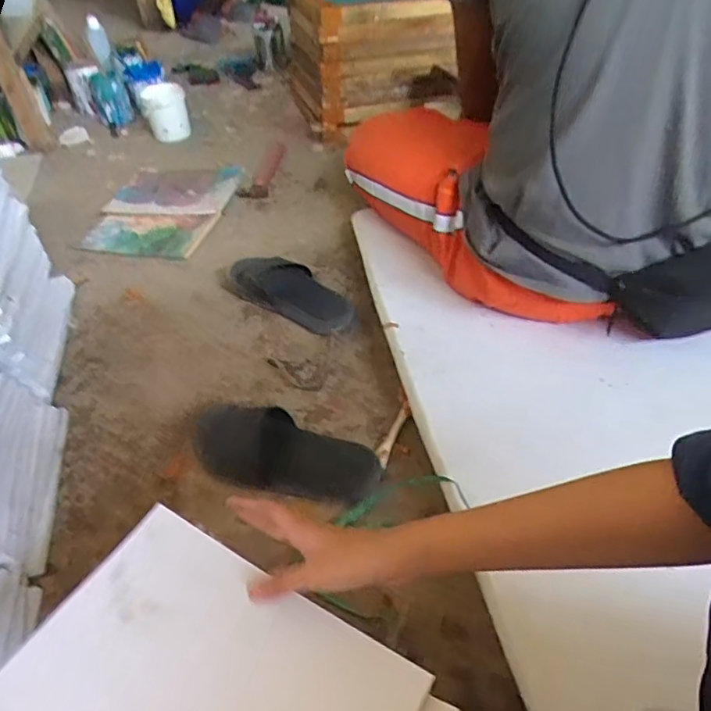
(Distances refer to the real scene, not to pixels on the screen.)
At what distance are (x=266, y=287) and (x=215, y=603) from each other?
2.149ft

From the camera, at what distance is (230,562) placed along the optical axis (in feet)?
1.481

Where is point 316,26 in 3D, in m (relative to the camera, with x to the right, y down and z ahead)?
(-0.102, -0.846, 1.449)

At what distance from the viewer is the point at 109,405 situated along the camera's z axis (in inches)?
35.88

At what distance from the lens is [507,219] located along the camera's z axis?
29.89 inches

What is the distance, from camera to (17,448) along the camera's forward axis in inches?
29.24

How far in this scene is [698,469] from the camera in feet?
1.074

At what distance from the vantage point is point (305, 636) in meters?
0.409

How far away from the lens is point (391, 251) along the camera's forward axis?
1021 mm

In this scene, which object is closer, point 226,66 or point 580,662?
point 580,662

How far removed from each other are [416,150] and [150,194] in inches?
28.51

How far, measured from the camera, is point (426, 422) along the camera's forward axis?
0.746 m

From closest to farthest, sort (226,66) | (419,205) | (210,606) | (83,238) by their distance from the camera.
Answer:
(210,606) → (419,205) → (83,238) → (226,66)

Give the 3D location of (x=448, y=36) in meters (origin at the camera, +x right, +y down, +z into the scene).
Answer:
(0.224, -0.772, 1.362)

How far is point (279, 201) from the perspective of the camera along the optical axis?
1333 millimetres

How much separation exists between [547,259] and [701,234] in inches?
7.50

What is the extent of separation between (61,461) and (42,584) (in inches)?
7.64

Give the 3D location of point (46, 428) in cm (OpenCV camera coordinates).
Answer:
(-45.1, 10.7, 82.2)

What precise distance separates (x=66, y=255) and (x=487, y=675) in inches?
44.24

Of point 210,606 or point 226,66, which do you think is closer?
point 210,606

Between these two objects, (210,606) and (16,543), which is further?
(16,543)

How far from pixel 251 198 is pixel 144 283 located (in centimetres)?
34.8

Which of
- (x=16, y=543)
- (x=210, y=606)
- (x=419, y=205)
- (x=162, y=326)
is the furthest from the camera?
(x=162, y=326)
